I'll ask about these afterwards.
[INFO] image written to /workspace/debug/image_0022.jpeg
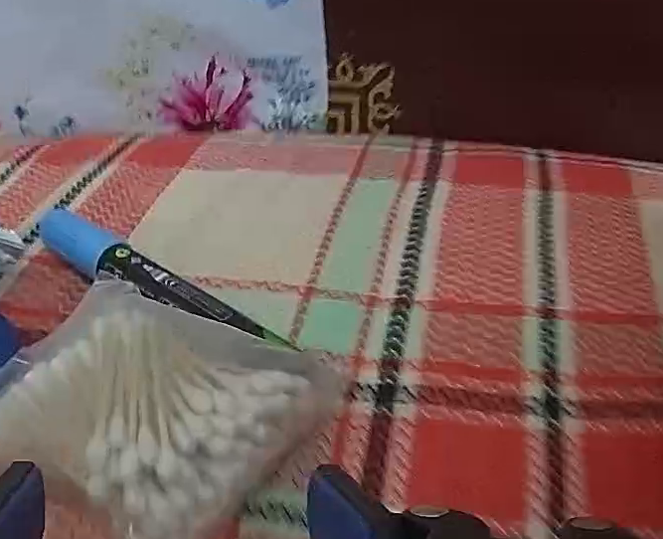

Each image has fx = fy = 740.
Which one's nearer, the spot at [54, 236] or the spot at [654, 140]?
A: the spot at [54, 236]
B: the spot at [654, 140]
A
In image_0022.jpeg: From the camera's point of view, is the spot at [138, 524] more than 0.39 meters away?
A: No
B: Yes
A
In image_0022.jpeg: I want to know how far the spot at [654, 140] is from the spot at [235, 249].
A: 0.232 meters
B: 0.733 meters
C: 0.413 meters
A
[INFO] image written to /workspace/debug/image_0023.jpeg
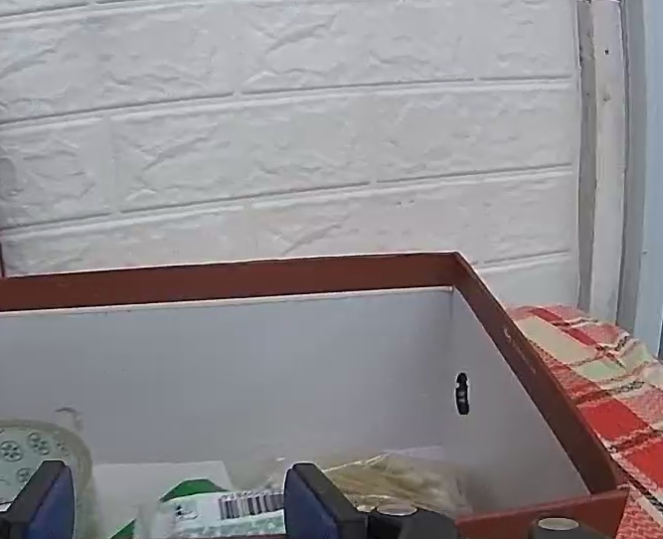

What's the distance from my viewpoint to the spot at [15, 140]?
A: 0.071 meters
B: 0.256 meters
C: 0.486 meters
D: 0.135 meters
C
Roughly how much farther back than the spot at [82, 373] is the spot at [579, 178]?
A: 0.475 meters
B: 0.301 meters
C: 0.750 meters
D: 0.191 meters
B
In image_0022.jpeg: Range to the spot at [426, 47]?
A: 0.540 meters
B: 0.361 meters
B
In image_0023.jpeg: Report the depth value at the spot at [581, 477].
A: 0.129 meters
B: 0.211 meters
B
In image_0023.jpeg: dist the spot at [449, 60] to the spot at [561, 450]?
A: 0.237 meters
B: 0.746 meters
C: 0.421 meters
C
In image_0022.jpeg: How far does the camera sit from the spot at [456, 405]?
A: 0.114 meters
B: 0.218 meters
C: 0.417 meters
B
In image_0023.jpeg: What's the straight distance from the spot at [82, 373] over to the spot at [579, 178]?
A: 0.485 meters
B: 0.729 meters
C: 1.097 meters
A
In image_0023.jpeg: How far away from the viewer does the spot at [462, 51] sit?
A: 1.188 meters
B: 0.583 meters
B
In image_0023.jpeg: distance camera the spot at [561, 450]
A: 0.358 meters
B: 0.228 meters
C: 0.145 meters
B
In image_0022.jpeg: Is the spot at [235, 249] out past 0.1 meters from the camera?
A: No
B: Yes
B
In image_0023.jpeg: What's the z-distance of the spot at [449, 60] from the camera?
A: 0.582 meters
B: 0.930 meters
A
